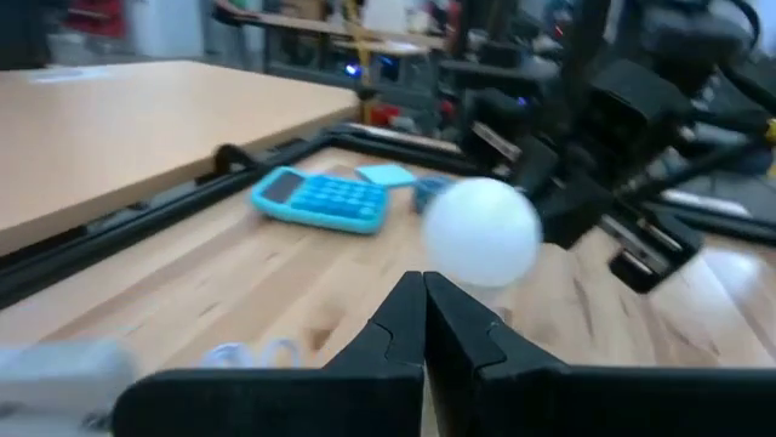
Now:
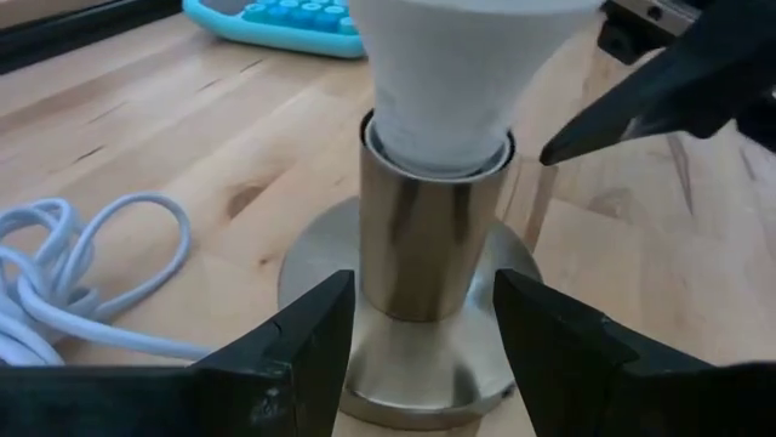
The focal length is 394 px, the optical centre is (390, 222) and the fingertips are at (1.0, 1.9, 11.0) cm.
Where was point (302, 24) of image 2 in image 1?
[332, 212]
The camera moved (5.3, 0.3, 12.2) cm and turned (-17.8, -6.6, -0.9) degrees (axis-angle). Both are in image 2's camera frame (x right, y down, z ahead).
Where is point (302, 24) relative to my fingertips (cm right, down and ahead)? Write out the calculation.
In image 1: (332, 212)
Lens distortion: small
Corrected for the turn = (332, 212) rotated by (17.8, 6.6, 0.9) degrees = (377, 84)
Parallax in x = 377 - 302 = 75 px
Pixels from centre = 377 - 390 = -13 px
Depth = (focal length * move right - pixels from centre * move ahead) / parallax = (394 * 5.3 - (-13) * 12.2) / 75 = (2088.2 - (-158.6)) / 75 = 2246.8 / 75 = 30.0 cm
Right of the camera = (x - centre x) * depth / focal length = (302 - 390) * 30.0 / 394 = -6.7 cm
Down from the camera = (y - centre y) * depth / focal length = (24 - 222) * 30.0 / 394 = -15.1 cm
From the fingertips = (right, down, depth) - fingertips = (-6.7, -15.1, 30.0) - (1.0, 1.9, 11.0) = (-7.7, -17.0, 19.0) cm
Would closing now pinch that exact spot? no
